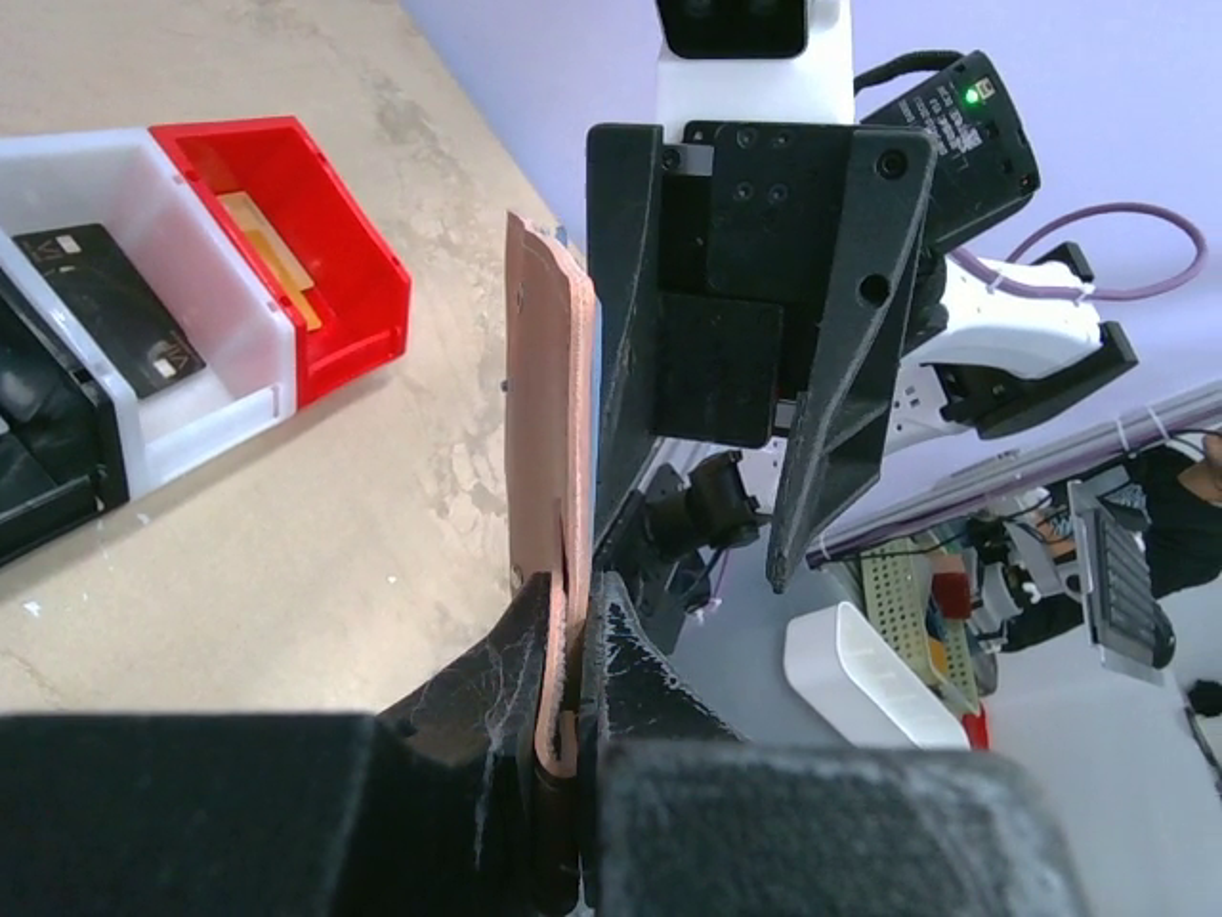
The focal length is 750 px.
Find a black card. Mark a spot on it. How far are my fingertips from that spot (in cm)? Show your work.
Where the fingertips would meet: pixel (579, 590), depth ≈ 14.8 cm
Black card: pixel (83, 262), depth ≈ 44.7 cm
Forward = object depth - fingertip depth = 44.7 - 14.8 = 29.9 cm
Right of the fingertips ≈ -31.9 cm
Down from the fingertips ≈ -14.8 cm
Distance = √(forward² + right² + down²) = √(29.9² + (-31.9)² + (-14.8)²) = 46.2 cm
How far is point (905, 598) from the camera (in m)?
1.121
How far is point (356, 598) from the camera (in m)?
0.508
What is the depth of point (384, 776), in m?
0.035
